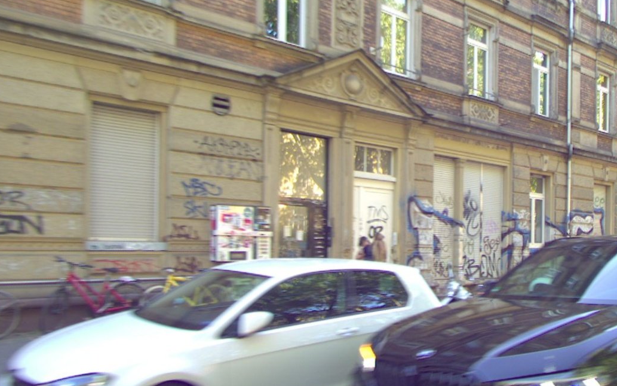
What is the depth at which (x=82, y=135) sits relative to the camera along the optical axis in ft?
33.6

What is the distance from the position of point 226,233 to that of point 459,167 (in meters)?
7.40

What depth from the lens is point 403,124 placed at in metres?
14.5

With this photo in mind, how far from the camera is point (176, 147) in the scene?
11155mm

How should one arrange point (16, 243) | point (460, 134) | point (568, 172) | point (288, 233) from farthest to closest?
point (568, 172) > point (460, 134) > point (288, 233) > point (16, 243)

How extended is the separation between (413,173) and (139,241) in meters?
6.80

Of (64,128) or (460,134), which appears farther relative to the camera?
(460,134)

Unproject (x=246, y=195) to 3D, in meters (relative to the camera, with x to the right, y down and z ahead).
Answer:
(-1.18, 0.05, 11.87)

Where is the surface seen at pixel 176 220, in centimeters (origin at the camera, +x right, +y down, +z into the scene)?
(-234, 49, 1102)

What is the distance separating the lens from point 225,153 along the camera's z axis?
38.3 feet

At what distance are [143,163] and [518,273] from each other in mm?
7930

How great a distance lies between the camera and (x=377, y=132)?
13971mm

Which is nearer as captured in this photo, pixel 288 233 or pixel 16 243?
pixel 16 243

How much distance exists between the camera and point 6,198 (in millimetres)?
9543

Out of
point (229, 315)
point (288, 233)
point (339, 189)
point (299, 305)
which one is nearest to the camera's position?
point (229, 315)

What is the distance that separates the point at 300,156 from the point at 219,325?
33.1ft

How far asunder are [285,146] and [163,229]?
494 cm

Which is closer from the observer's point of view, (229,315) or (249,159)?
(229,315)

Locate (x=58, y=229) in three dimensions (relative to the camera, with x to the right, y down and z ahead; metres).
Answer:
(-3.92, 0.57, 9.93)

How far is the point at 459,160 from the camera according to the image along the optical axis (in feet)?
52.1

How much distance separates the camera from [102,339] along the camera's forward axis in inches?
179

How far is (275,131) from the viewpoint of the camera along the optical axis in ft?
40.4

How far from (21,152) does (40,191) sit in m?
0.61
